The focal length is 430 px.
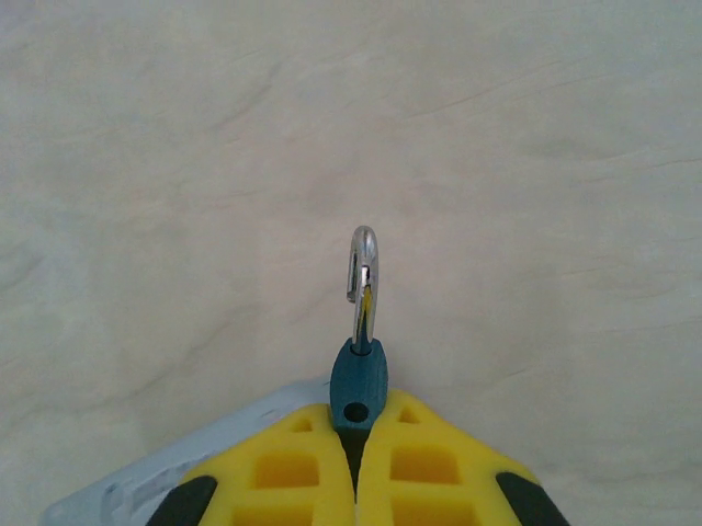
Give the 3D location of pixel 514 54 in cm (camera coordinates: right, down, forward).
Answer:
(8.5, -10.6, 21.6)

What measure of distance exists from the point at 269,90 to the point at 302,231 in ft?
0.305

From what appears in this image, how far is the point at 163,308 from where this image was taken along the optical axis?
0.949ft

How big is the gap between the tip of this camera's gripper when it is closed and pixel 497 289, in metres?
0.143

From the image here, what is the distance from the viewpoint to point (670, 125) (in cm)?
19.0

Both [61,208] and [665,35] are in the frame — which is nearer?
[665,35]

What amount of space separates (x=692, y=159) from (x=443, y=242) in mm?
113

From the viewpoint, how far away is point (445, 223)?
8.82 inches

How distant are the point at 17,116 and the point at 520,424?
0.439 m

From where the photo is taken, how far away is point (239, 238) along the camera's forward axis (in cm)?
27.0

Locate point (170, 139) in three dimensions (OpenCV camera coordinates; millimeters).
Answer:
(-121, -86, 295)

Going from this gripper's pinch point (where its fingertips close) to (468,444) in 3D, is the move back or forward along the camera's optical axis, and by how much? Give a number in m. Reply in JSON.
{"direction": "back", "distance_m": 0.022}

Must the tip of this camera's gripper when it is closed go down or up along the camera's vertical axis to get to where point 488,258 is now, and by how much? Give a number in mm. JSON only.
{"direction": "up", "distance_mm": 38}

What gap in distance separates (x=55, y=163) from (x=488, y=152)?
0.325m

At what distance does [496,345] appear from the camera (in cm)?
21.2

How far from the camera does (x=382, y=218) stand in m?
0.237

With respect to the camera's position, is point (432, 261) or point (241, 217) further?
point (241, 217)

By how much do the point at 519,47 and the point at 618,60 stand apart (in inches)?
1.77

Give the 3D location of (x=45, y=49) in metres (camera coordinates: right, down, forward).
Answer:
(-0.246, -0.176, 0.349)

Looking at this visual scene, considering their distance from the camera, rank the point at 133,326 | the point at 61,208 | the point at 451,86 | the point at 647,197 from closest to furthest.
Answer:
the point at 647,197 < the point at 451,86 < the point at 133,326 < the point at 61,208

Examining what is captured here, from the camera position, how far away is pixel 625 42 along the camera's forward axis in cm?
19.8

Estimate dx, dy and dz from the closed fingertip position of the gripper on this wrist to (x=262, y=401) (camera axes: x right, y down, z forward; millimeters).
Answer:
(-35, 20, 80)

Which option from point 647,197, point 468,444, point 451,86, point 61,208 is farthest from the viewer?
point 61,208

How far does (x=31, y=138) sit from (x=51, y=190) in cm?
5.2

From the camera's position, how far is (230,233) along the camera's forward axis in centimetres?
27.2

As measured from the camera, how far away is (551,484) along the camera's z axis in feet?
0.655
